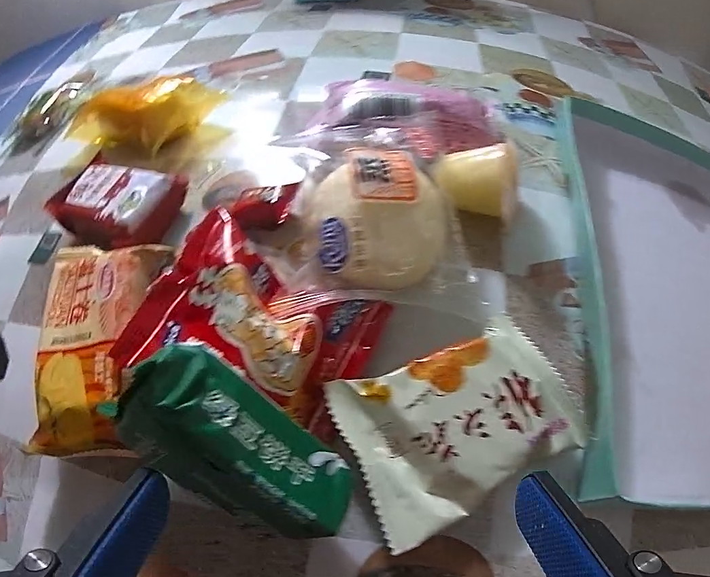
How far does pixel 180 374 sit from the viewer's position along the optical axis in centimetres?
9.7

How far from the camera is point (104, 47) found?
0.357 metres

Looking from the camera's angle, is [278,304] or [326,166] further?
[326,166]

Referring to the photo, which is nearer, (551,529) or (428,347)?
(551,529)

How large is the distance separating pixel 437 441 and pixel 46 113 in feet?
1.236

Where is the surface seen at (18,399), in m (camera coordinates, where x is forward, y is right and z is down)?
(0.155, -0.169, 0.049)

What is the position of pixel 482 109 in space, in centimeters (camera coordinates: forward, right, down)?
(20.9, 7.0, -10.0)

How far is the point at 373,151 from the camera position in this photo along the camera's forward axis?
167 mm

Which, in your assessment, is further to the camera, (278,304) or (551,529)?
(278,304)

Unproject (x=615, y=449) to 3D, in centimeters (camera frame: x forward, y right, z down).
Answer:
(13.9, 10.9, 6.2)

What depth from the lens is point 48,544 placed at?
0.389ft

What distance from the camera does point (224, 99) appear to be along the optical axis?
26.4 centimetres

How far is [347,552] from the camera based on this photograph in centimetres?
12.6

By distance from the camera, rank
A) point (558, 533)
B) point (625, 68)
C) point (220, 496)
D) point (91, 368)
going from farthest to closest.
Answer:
point (625, 68)
point (91, 368)
point (220, 496)
point (558, 533)

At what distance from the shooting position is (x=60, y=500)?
0.130 meters

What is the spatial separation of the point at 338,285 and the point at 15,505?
182 millimetres

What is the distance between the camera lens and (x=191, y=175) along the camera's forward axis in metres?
0.224

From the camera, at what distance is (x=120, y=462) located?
0.463 feet

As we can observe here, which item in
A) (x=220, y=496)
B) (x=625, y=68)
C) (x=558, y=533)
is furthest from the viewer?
(x=625, y=68)

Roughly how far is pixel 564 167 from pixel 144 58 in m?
0.367

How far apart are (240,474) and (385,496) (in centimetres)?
5.2

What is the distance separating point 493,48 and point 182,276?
1.032 ft

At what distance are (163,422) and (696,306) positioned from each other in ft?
0.825
